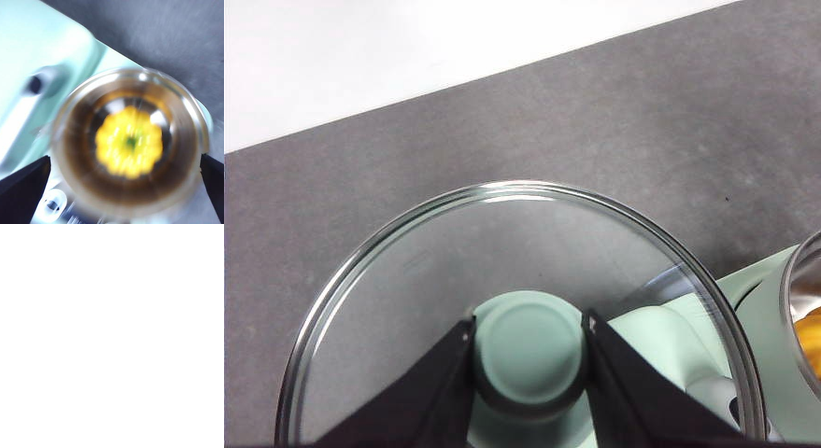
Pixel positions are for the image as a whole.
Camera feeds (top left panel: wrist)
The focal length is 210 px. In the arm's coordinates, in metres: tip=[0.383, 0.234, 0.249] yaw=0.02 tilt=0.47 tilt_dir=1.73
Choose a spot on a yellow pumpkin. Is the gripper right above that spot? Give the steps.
Yellow pumpkin: at (129, 141)
Spot straight below the gripper: (132, 148)
Error right in the picture ≈ -0.003 m
Error up in the picture ≈ 0.007 m
Picture right, in the arm's axes = (cos(yaw), sin(yaw)) = (cos(0.02), sin(0.02)) = (1.000, 0.020)
Picture up, in the arm's axes = (-sin(yaw), cos(yaw)) = (-0.020, 1.000)
Move = error right · picture right + error up · picture up = -0.003 · (1.000, 0.020) + 0.007 · (-0.020, 1.000) = (-0.003, 0.007) m
Target = tip + move = (0.383, 0.234) + (-0.003, 0.007) = (0.380, 0.241) m
Length of the move = √((-0.003)² + 0.007²) = 0.008 m
Lined up (within 0.02 m)? 0.008 < 0.02, so yes
